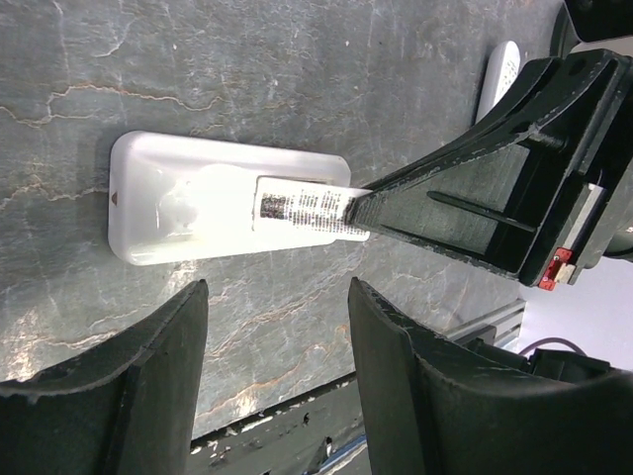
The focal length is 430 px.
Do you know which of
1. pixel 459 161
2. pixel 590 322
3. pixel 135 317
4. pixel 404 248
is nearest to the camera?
pixel 135 317

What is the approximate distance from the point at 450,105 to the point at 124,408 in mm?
369

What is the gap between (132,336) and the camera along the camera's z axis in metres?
0.093

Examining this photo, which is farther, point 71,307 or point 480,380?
point 71,307

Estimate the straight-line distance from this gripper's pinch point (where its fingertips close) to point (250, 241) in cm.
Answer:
4.5

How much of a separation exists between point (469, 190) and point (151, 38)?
147 mm

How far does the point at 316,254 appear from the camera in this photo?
0.862 ft

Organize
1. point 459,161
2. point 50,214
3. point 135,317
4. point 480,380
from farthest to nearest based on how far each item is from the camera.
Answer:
point 459,161
point 135,317
point 50,214
point 480,380

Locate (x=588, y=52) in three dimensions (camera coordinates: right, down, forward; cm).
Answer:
(11.3, -7.7, 18.4)

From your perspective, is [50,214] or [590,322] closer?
[50,214]

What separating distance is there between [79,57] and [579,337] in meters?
0.837

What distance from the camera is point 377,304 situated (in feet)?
0.395

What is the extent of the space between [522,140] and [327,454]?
10.15 inches

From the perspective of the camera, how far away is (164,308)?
0.114 meters

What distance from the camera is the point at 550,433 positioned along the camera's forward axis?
0.147ft

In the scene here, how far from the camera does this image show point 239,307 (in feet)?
0.717

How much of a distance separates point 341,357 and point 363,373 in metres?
0.199

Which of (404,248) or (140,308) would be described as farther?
(404,248)

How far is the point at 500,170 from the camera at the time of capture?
0.648 ft

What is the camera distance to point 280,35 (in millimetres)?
204

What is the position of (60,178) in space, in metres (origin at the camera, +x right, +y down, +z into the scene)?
(-0.087, -0.020, 0.138)

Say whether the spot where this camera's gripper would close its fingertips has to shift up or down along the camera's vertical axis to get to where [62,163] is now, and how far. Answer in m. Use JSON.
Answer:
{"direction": "up", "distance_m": 0.045}

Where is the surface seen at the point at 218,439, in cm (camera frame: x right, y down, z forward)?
(-5.3, 10.9, 22.5)

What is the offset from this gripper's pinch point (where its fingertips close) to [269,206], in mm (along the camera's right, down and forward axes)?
(-7, -33, 36)

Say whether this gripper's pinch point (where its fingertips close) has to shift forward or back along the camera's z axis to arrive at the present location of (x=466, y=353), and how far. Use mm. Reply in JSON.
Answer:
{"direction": "back", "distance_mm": 59}

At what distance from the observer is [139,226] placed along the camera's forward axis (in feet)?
0.483

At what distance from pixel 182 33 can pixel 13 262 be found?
0.105 m
